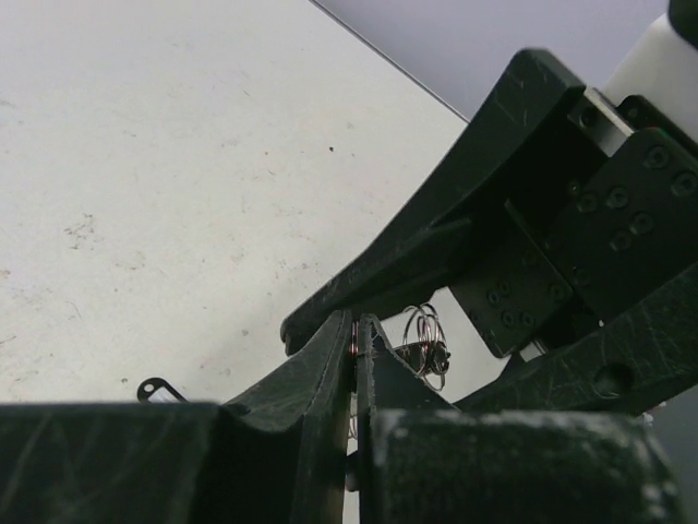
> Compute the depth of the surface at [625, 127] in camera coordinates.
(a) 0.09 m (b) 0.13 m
b
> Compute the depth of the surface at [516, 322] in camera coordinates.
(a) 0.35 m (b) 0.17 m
b
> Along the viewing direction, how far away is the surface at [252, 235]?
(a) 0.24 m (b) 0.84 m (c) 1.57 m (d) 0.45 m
d
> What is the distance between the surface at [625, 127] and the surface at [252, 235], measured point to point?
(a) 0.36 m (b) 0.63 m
a
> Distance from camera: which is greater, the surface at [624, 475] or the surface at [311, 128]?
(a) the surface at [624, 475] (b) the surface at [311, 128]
b
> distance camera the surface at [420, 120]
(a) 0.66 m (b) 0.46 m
a
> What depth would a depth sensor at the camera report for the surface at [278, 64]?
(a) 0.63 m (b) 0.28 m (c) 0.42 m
a
